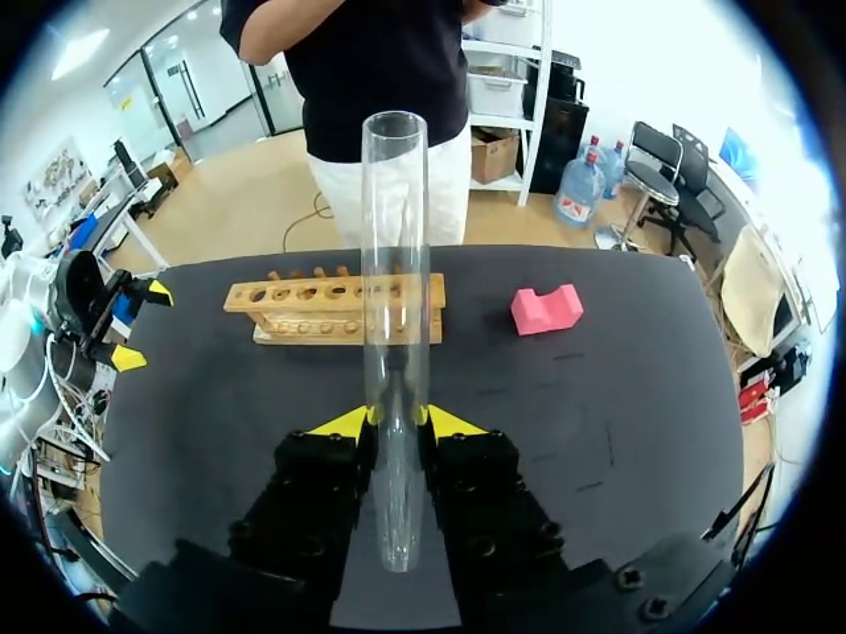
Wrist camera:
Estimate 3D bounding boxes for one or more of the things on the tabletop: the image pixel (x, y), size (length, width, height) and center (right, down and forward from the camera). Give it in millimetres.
pink foam block: [559, 309], [82, 42, 40], [150, -4, 319] mm

